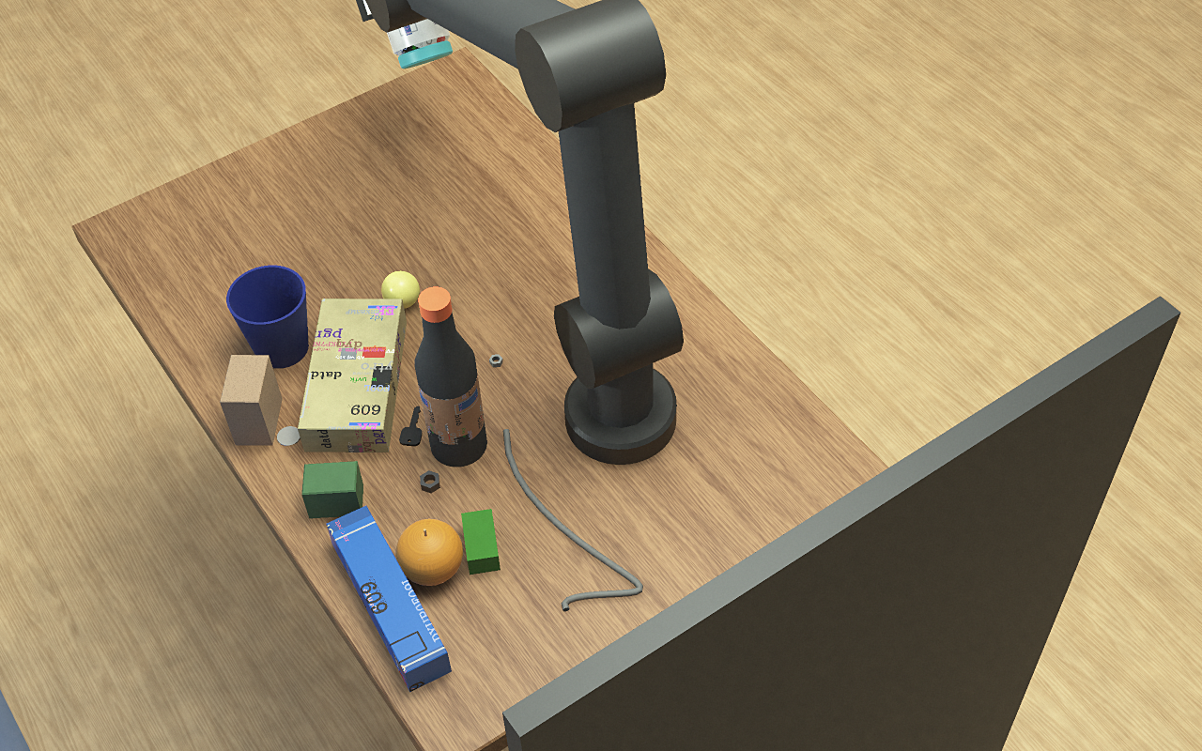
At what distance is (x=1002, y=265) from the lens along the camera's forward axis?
8.625 feet

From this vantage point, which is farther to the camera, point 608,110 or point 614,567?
point 614,567

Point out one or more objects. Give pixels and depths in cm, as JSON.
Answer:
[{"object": "cup", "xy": [268, 304], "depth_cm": 169.4}, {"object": "block", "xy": [331, 489], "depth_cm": 153.0}]

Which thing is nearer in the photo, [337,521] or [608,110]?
[608,110]

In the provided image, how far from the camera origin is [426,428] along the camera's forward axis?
158.1cm

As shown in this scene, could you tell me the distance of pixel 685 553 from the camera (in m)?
1.53

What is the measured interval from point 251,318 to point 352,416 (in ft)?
0.62

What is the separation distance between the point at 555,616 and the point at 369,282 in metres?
0.49

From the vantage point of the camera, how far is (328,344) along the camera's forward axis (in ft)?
5.42

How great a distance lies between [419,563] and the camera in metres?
1.47

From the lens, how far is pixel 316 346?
65.01 inches

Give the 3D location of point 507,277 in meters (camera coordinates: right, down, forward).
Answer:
(-0.107, -0.113, 1.763)

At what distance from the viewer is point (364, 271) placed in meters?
1.77

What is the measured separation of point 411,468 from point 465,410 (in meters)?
0.11

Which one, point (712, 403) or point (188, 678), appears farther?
point (188, 678)

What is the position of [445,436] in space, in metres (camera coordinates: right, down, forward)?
(-0.158, 0.062, 1.558)

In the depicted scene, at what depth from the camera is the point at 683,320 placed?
1.72 metres

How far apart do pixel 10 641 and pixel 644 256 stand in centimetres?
129.6
